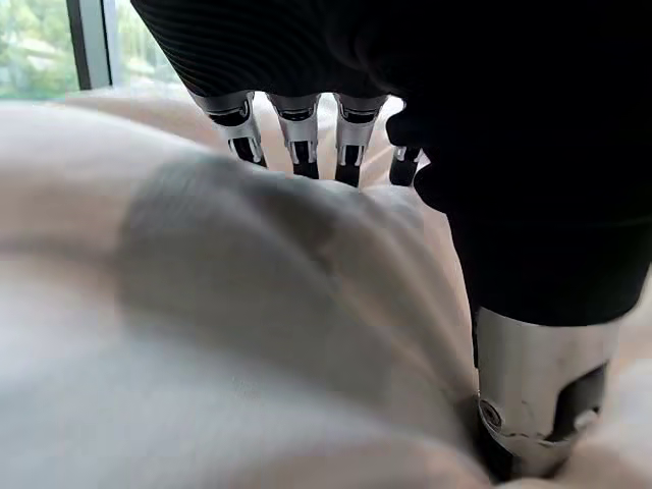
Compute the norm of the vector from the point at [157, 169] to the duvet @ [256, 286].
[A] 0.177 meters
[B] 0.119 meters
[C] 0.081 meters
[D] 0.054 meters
[D] 0.054 meters
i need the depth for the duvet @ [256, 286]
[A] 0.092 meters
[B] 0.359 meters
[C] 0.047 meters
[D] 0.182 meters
[A] 0.092 meters
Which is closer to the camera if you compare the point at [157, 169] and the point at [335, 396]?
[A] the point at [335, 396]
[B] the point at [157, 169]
[A] the point at [335, 396]
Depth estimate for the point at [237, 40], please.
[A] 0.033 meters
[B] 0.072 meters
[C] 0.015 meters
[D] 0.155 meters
[B] 0.072 meters
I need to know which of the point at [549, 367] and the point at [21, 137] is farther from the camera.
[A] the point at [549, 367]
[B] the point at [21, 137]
[B] the point at [21, 137]
